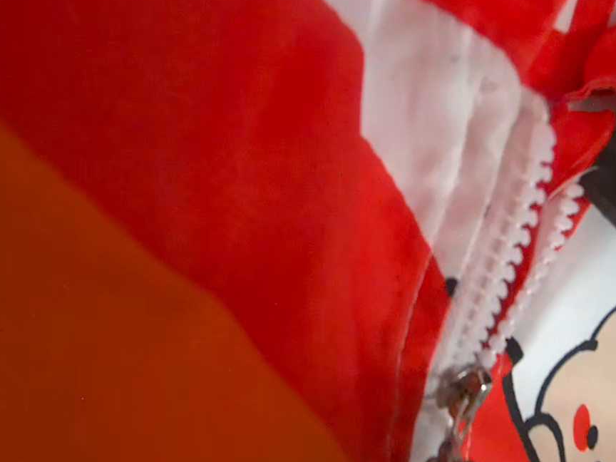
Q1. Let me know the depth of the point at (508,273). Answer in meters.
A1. 0.086

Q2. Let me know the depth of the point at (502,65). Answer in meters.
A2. 0.072

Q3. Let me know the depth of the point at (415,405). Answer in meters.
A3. 0.089

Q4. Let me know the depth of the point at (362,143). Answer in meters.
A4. 0.070

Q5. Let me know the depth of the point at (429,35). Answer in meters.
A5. 0.068

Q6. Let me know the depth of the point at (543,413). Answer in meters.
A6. 0.111

